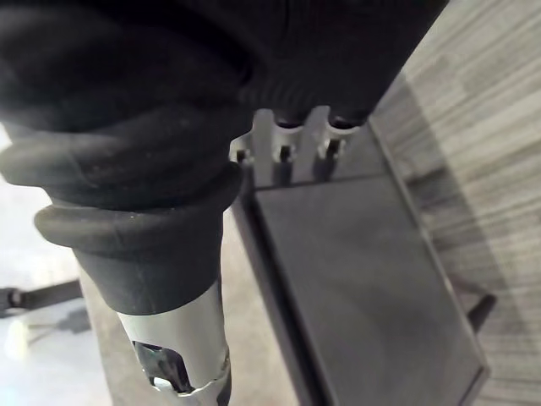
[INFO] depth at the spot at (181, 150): 4.7 centimeters
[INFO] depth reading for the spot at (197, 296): 6.4 centimeters
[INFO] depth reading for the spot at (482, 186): 55.5 centimeters
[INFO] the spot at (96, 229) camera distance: 4.8 centimeters
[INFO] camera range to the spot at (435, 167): 61.9 centimeters
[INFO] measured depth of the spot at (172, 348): 6.5 centimeters
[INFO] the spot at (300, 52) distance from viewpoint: 5.6 centimeters
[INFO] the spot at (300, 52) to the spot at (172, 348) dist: 7.6 centimeters
